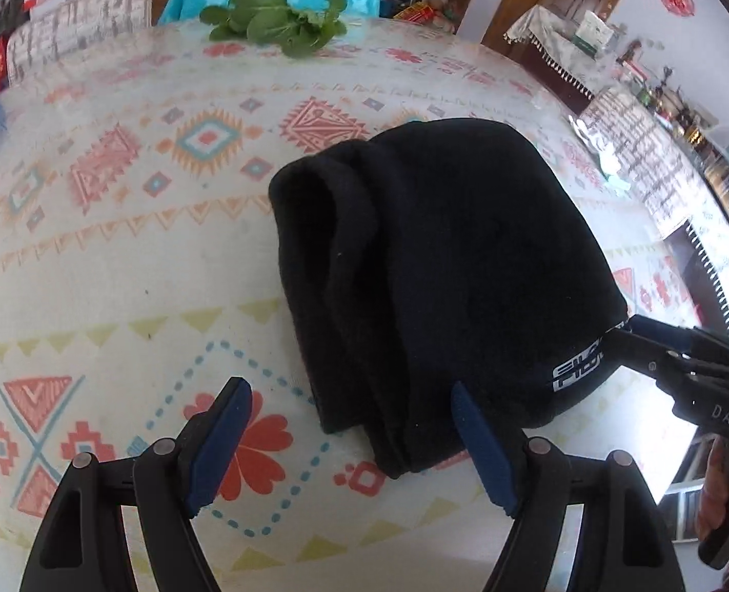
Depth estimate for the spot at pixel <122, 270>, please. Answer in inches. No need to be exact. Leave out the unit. 6
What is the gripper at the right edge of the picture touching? A black cloth item
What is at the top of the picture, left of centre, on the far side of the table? It is a bunch of green leaves.
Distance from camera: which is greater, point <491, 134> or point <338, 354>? point <491, 134>
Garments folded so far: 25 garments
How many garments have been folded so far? 25 garments
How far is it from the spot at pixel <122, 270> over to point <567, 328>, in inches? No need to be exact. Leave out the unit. 10
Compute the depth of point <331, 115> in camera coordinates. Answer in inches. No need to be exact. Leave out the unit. 9
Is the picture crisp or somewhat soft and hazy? Somewhat soft and hazy
